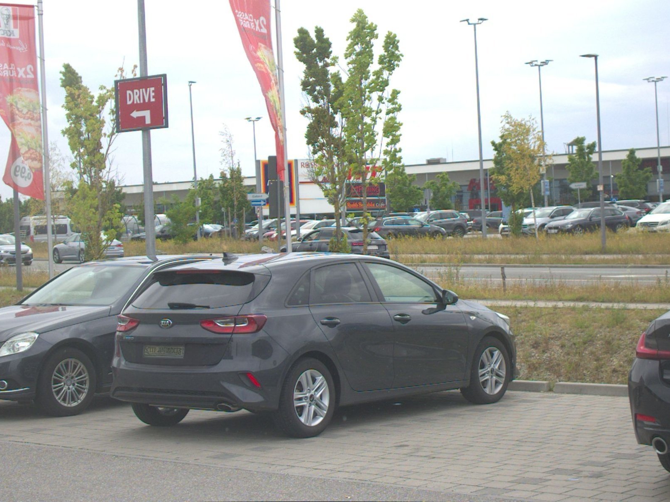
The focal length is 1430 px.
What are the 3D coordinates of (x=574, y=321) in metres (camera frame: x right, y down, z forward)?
(3.80, 1.11, 22.88)

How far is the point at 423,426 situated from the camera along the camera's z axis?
12032mm

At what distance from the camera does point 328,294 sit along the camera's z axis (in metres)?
11.6

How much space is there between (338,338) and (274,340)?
0.77m

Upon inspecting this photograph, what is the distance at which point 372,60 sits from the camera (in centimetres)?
2055

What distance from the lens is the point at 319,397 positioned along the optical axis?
11.3 meters

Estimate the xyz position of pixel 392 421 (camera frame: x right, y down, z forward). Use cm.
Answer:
(50, 147, 1246)

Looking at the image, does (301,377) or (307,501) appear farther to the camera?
(301,377)

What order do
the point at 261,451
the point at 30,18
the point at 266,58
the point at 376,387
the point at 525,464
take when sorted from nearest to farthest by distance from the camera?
the point at 525,464
the point at 261,451
the point at 376,387
the point at 266,58
the point at 30,18

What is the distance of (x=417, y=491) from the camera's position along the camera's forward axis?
895 centimetres

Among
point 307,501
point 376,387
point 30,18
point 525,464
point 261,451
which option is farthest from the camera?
point 30,18

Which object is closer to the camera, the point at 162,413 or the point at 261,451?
the point at 261,451

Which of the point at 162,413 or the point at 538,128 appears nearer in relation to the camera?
the point at 162,413

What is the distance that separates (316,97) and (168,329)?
23.3 meters

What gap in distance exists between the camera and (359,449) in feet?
35.3

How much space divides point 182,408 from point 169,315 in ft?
2.46

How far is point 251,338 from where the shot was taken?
1094 cm

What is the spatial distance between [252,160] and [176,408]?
217 ft

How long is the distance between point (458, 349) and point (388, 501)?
4221mm

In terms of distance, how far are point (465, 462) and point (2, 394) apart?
4817 millimetres

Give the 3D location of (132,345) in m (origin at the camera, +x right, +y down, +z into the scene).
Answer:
(-1.65, 0.76, 11.65)

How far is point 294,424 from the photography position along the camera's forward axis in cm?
1108

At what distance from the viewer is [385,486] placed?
918cm
